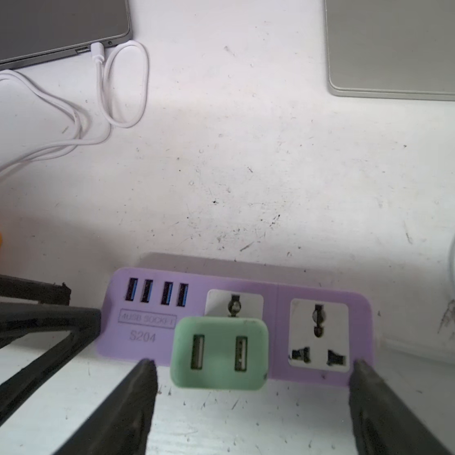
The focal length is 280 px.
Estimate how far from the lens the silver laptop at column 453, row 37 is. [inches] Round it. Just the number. 10
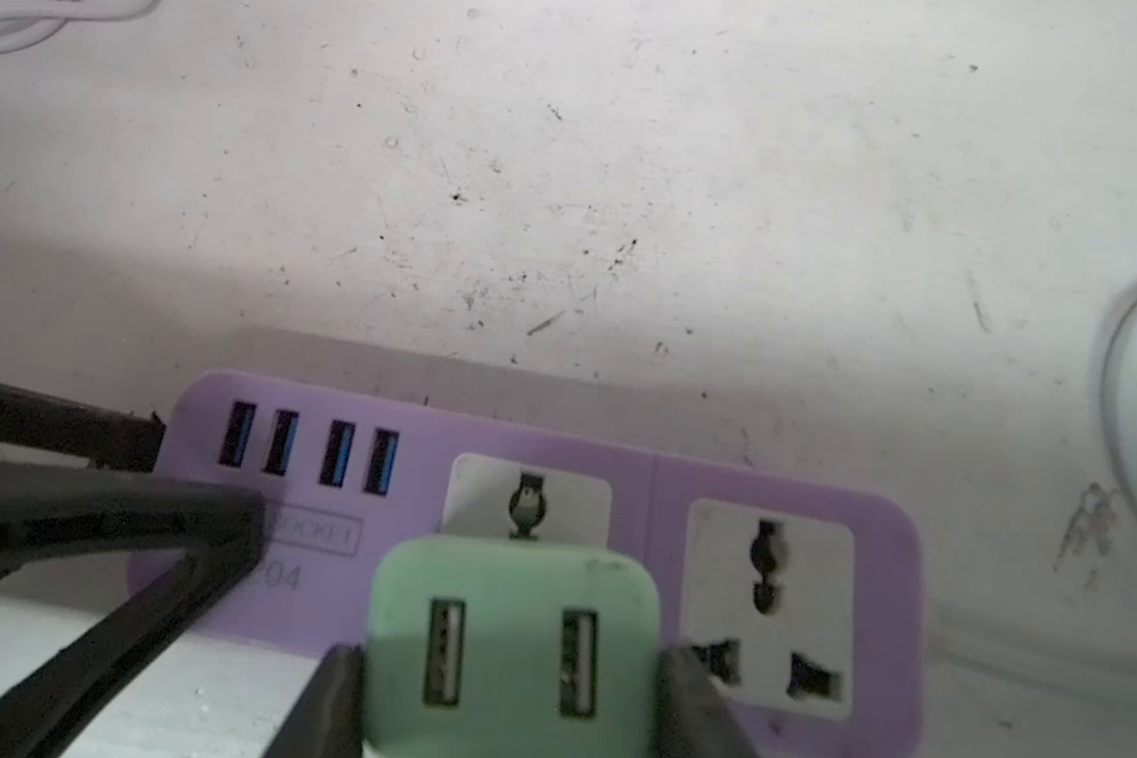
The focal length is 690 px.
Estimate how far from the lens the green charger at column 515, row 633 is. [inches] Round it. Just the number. 4
